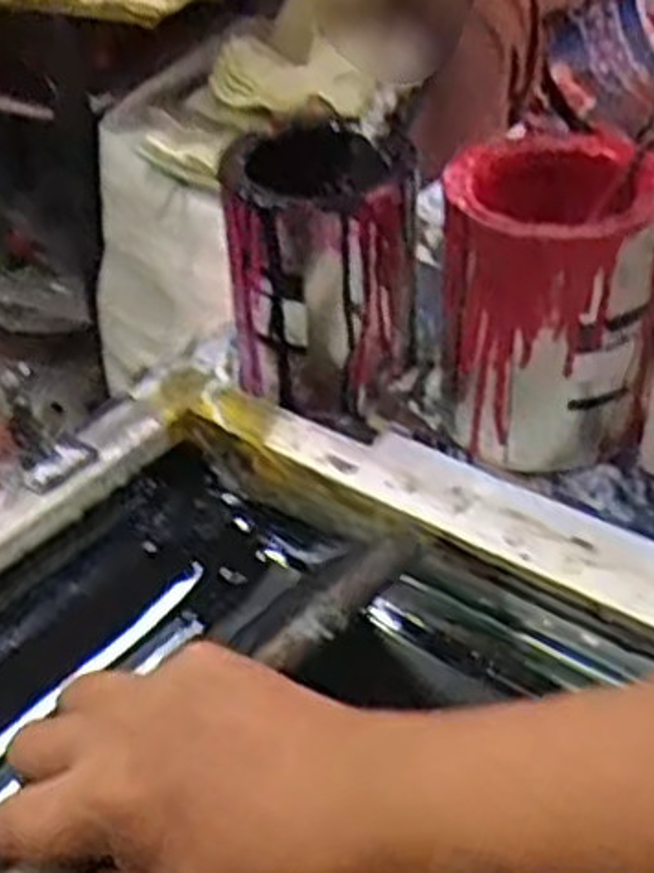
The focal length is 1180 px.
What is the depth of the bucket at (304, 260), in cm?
67.3
